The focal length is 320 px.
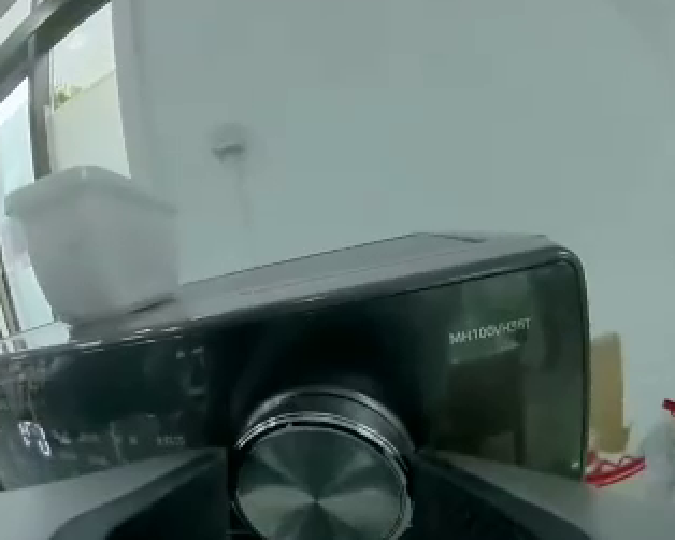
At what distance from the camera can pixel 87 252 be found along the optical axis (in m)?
0.170

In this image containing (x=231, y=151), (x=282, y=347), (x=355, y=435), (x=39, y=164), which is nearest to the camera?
(x=355, y=435)

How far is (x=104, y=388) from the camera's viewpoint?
117mm

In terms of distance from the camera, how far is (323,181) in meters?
0.874

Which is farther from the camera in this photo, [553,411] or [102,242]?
[102,242]

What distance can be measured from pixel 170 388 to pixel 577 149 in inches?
40.03

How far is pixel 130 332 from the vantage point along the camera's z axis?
117mm

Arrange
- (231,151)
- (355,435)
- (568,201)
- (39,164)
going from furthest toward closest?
(39,164) > (231,151) > (568,201) > (355,435)

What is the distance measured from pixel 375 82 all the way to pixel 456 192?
36.5cm

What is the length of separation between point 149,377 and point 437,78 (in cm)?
93.2

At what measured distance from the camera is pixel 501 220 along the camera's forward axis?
0.807 m

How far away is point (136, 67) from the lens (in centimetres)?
90.8

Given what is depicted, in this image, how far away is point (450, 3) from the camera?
74.4cm

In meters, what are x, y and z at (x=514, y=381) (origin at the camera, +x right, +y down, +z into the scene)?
(0.063, 0.038, 0.103)

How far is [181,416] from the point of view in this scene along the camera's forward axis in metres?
0.111

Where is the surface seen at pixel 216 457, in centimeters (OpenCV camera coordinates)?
(-3.5, 5.4, 8.1)

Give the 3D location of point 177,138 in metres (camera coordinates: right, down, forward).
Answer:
(-0.500, -0.422, 0.929)

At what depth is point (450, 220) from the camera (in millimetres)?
831

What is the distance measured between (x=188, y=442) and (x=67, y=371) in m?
0.072

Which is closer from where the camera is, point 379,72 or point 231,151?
point 379,72

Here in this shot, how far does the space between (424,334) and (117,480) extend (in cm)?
9.5

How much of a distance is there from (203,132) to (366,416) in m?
1.033

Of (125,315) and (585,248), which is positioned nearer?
(125,315)
